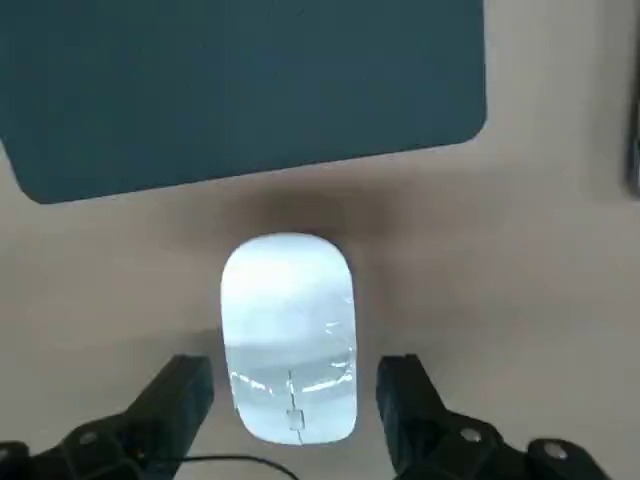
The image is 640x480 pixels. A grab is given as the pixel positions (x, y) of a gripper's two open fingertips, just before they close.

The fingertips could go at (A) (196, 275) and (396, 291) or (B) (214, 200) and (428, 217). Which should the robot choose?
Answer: A

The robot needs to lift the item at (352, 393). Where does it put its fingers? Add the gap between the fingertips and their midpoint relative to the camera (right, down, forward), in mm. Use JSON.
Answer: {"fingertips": [[215, 329], [380, 330]], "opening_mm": 77, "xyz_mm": [-12, 40, 179]}

